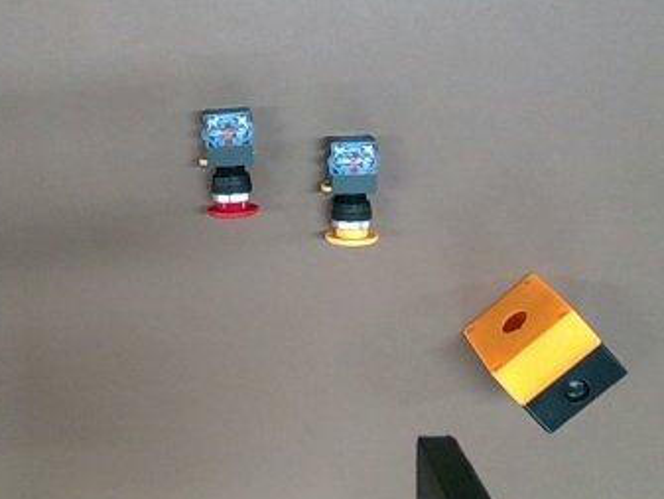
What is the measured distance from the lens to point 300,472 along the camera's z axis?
0.65 m

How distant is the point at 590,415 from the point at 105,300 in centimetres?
39.9

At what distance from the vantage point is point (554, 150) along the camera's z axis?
1.904 feet

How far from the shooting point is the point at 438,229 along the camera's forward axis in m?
0.59

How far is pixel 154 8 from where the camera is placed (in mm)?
514

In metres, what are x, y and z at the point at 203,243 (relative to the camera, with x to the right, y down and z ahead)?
(-0.097, -0.005, 0.573)

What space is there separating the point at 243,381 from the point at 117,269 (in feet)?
0.44

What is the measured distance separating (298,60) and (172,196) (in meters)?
0.14

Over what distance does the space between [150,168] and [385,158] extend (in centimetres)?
17.3

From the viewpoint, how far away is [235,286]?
587 mm

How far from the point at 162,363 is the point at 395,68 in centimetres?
28.8

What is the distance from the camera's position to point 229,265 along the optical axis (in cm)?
58.1

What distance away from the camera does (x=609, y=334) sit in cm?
63.5

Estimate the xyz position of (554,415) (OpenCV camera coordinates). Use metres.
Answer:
(0.153, 0.114, 0.566)

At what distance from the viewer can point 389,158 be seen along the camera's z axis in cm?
56.9

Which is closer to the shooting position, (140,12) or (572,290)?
(140,12)

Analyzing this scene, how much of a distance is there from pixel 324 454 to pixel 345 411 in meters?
0.04

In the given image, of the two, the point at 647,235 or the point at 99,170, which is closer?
the point at 99,170

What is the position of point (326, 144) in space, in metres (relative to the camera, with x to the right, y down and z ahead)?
(-0.005, -0.077, 0.560)

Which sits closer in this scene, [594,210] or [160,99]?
[160,99]

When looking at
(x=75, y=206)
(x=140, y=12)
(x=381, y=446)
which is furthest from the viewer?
(x=381, y=446)

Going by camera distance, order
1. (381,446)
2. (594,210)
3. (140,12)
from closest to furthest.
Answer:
1. (140,12)
2. (594,210)
3. (381,446)

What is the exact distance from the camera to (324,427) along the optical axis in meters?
0.63
